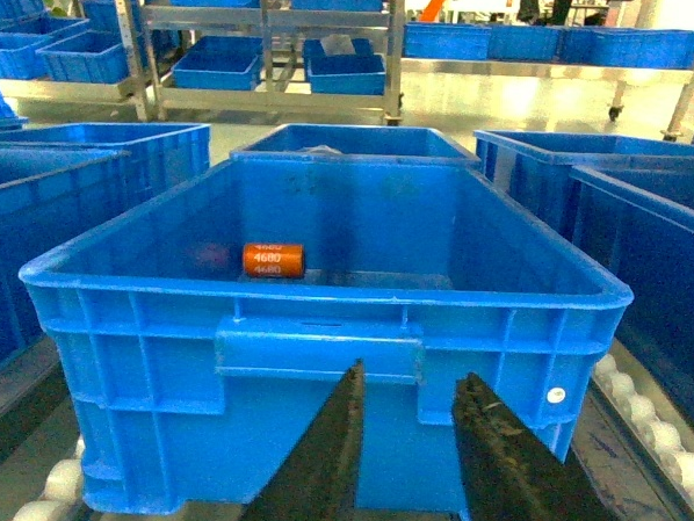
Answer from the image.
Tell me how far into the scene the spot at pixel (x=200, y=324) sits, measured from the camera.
From the viewpoint of this photo, the spot at pixel (x=200, y=324) is 23.6 cm away.
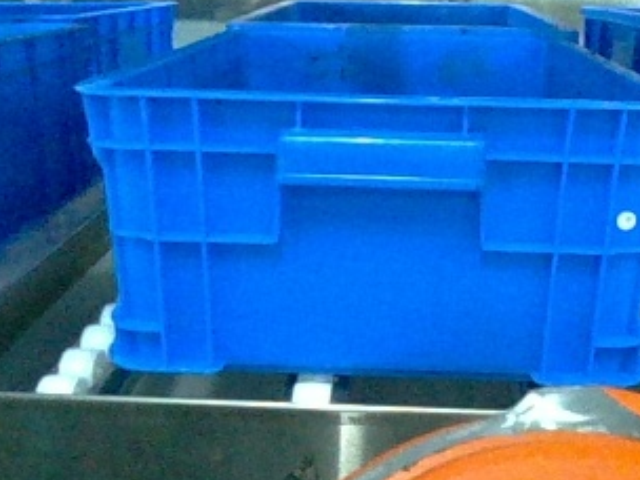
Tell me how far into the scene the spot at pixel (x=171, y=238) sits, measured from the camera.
From the viewpoint of this photo, the spot at pixel (x=171, y=238) is 46.1 cm away.
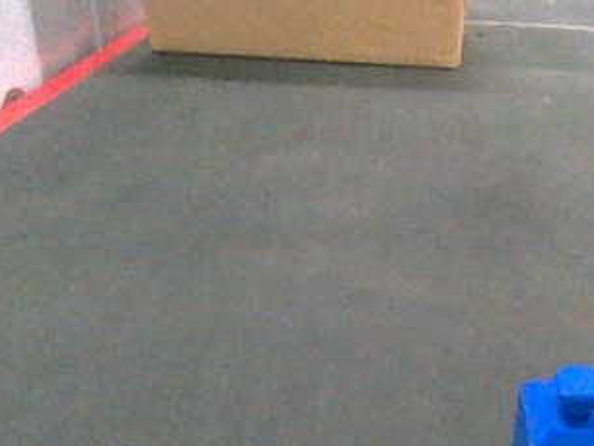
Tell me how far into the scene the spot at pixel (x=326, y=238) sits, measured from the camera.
From the viewpoint of this photo, the spot at pixel (x=326, y=238) is 66.0 cm away.
